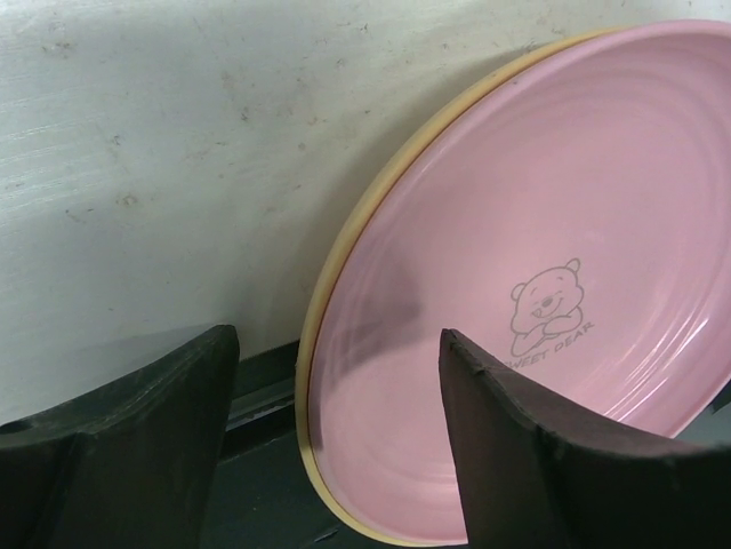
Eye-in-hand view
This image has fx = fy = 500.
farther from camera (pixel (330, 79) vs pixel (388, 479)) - Pixel (388, 479).
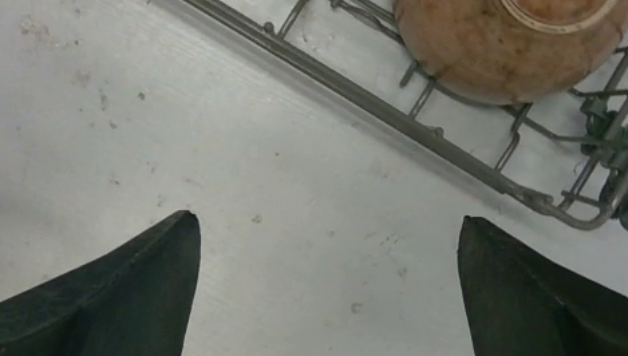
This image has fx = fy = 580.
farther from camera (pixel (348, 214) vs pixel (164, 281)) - Pixel (348, 214).
